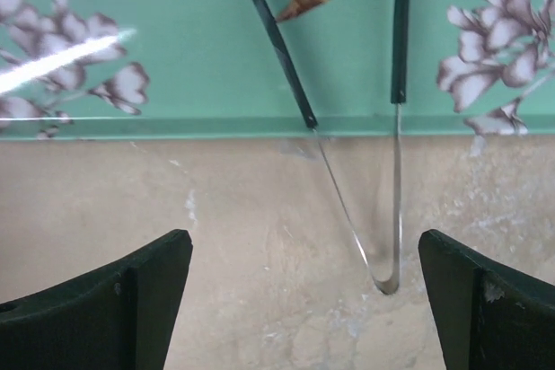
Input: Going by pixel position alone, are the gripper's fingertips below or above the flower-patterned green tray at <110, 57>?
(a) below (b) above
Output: (a) below
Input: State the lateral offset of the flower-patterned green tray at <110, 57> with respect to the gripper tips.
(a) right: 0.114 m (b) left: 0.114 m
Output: (b) left: 0.114 m
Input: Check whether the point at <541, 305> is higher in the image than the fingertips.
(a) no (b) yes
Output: (a) no
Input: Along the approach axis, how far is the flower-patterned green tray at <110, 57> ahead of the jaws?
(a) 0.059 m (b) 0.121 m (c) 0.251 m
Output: (b) 0.121 m
